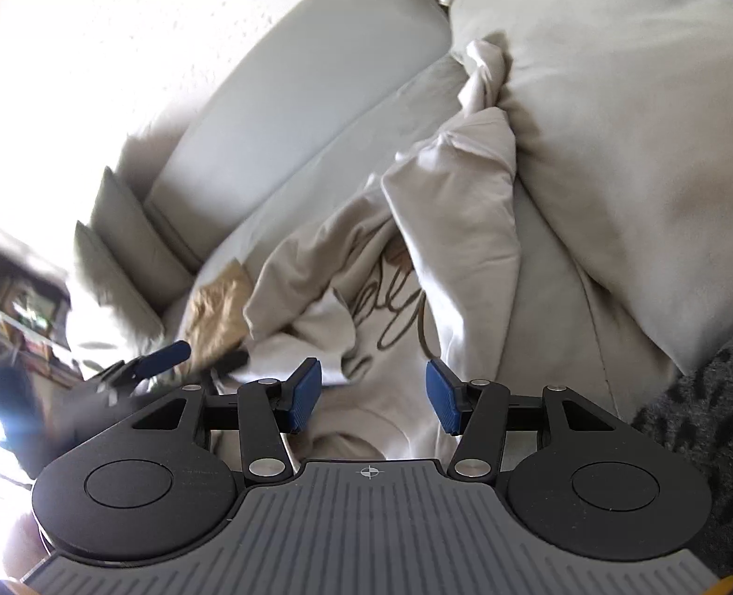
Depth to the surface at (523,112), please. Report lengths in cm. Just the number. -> 24.7
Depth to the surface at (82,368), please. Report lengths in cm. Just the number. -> 113.9
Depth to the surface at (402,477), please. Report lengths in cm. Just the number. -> 5.6
